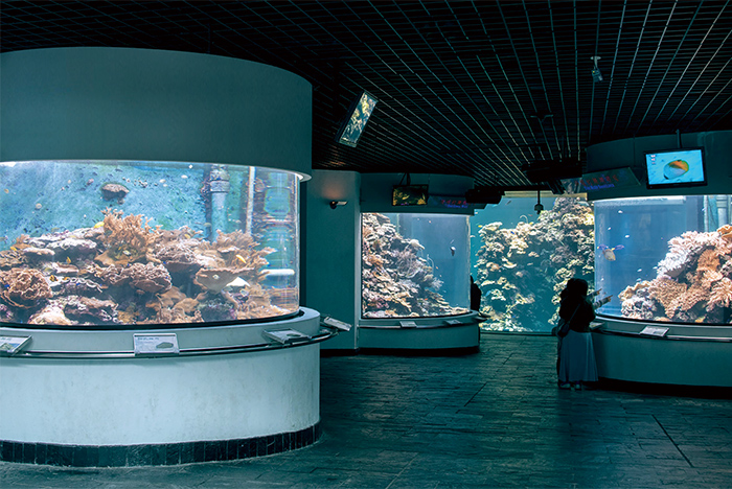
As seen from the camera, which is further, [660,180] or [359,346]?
[359,346]

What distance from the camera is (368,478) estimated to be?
16.7 ft

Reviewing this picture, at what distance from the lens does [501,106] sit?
8.54 m

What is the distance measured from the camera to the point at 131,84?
5.42m

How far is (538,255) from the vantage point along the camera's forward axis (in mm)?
39125

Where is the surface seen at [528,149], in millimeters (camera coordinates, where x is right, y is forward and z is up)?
(2866, 12125, 1668)

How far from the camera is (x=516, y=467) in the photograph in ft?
17.8

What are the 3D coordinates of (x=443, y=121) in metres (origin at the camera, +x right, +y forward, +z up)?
(1.06, 9.39, 1.68)

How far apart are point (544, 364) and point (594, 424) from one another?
506cm

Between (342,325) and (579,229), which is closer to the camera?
(342,325)

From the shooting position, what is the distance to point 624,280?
9578 millimetres

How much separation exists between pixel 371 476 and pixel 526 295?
119ft

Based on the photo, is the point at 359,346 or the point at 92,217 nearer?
the point at 92,217

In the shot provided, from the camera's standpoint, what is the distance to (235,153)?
18.5 ft

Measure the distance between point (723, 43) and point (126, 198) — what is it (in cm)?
521

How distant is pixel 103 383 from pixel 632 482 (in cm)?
406

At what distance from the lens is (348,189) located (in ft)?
43.3

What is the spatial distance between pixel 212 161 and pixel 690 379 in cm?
690

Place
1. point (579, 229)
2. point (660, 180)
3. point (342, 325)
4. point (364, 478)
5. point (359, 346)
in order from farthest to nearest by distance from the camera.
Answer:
point (579, 229) > point (359, 346) > point (660, 180) > point (342, 325) > point (364, 478)

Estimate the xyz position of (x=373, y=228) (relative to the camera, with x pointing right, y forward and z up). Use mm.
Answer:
(154, 13547, 319)

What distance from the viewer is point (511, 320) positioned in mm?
41844

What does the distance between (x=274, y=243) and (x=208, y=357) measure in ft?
3.60

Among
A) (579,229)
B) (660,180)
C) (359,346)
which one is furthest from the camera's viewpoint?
(579,229)
